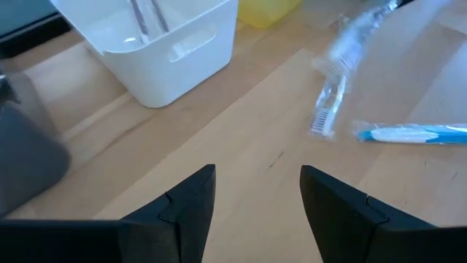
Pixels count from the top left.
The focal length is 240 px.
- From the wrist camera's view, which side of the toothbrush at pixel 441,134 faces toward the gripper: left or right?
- left
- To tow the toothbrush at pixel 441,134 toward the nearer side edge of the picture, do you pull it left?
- no
